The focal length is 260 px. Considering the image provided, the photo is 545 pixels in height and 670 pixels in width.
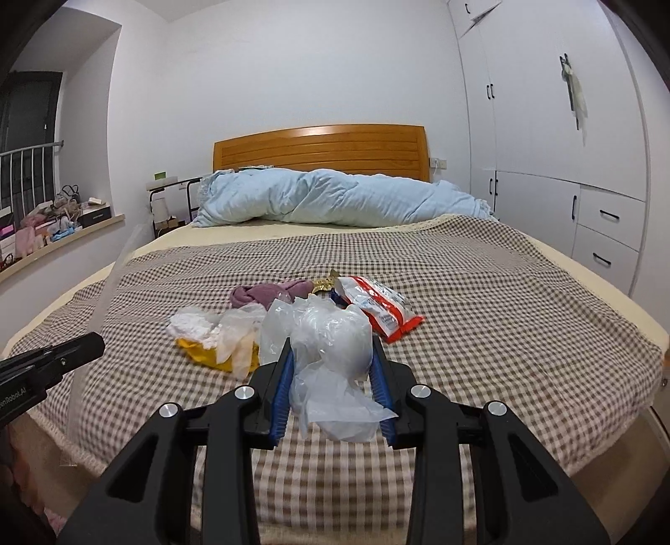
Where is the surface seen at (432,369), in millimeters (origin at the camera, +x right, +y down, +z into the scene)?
(118, 108, 276)

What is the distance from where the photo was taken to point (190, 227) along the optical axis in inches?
53.57

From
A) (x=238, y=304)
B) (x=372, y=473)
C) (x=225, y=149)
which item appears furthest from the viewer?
(x=225, y=149)

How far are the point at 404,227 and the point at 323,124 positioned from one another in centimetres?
144.4

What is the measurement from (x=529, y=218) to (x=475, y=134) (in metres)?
0.96

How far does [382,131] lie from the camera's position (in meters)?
1.78

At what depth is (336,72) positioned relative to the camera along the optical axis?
1639 mm

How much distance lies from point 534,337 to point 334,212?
31.62 inches

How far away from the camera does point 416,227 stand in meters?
0.87

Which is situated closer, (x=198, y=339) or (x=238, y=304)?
(x=198, y=339)

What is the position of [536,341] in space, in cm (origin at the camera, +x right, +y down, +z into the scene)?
(29.9, 9.3, 28.5)

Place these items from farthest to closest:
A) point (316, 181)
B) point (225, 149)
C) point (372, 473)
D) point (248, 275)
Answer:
point (225, 149), point (316, 181), point (248, 275), point (372, 473)

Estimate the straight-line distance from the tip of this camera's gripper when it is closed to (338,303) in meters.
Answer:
0.31

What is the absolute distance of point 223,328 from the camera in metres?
0.30

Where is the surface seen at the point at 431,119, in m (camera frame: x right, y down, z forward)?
(0.826, -1.329, 1.761)

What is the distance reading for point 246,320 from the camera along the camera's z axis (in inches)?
12.08

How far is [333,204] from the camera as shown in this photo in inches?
37.45

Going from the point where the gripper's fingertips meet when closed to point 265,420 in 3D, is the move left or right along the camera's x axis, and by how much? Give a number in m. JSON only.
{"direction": "left", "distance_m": 0.022}

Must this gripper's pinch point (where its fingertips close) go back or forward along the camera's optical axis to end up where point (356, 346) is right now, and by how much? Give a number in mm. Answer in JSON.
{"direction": "back", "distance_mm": 29}

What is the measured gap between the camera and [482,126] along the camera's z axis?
1.55 meters

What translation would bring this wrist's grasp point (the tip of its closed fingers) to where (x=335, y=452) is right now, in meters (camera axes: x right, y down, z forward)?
(0.001, 0.110, 0.052)

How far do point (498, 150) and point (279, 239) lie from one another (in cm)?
167.7

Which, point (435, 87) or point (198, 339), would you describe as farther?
point (435, 87)

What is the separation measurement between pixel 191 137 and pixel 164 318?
85.61 inches

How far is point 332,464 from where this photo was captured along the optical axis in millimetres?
171

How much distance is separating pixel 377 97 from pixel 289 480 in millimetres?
2292

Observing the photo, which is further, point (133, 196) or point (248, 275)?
point (133, 196)
